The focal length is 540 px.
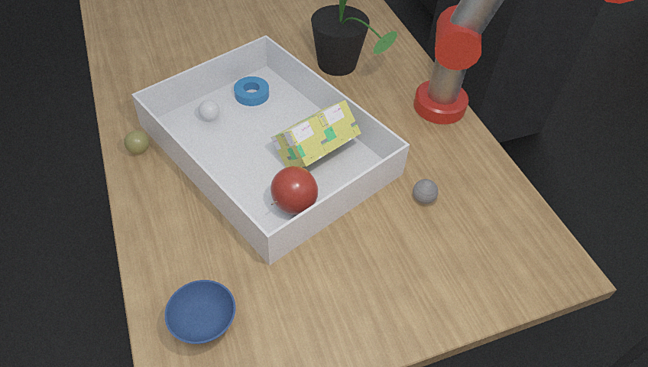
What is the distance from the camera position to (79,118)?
217.0 cm

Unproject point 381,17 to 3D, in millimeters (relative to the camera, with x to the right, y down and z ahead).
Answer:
(139, -401, 1289)

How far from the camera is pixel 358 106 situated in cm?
96.1

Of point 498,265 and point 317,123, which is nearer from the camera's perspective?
point 498,265

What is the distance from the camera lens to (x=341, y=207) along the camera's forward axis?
2.868ft

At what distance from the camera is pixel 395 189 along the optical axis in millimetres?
937

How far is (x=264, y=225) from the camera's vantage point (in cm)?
87.0

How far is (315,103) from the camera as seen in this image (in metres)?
1.065

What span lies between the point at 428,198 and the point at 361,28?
0.389 m

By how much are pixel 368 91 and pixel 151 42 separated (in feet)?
1.621

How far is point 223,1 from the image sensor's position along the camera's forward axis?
51.23 inches

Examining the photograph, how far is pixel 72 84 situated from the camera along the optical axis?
90.75 inches

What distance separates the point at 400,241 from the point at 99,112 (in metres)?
0.622

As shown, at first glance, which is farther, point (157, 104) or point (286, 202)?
point (157, 104)

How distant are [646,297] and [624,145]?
728 millimetres

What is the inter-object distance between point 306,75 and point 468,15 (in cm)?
31.9

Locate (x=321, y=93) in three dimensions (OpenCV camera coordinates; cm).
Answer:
(-0.5, -17.3, 103.0)

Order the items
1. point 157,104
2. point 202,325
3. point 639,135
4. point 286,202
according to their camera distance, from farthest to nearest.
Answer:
point 639,135 > point 157,104 > point 286,202 > point 202,325

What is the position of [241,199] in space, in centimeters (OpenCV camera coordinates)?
(-14.0, 2.8, 90.2)

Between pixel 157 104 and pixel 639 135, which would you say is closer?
pixel 157 104

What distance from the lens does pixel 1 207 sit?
1866 mm

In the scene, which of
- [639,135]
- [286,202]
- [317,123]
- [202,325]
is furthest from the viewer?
[639,135]

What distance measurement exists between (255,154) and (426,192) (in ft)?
1.027
